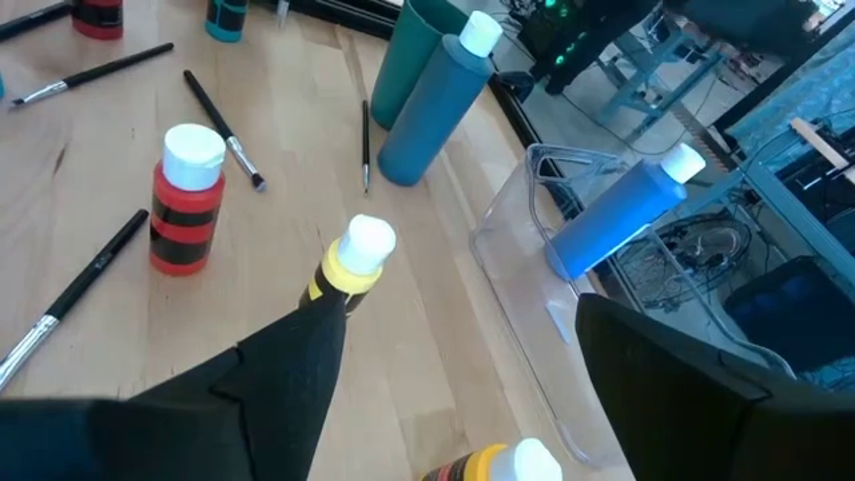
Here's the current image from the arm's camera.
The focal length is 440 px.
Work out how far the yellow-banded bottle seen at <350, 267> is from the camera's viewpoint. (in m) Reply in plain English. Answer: 0.235 m.
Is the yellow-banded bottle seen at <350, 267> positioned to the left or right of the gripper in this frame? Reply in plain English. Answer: Should be left.
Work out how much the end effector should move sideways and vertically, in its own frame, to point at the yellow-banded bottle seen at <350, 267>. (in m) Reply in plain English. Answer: You'd move 0.051 m to the left and 0.043 m down.
